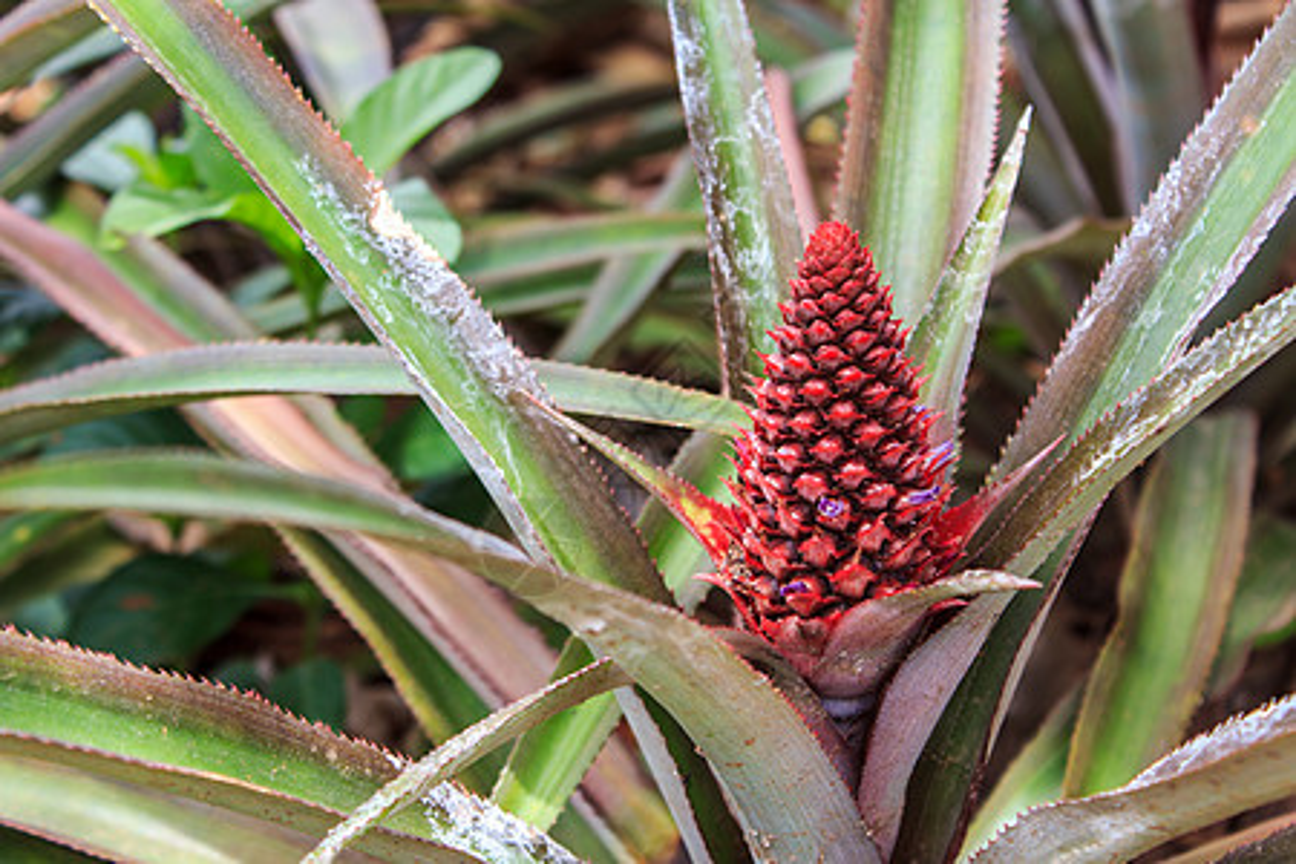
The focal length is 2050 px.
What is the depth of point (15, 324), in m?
0.820
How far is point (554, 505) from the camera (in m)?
0.518
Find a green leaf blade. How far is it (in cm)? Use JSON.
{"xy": [1167, 606], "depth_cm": 67.0}
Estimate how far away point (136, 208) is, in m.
0.703
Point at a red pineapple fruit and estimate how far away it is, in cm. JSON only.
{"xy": [833, 488], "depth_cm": 49.1}
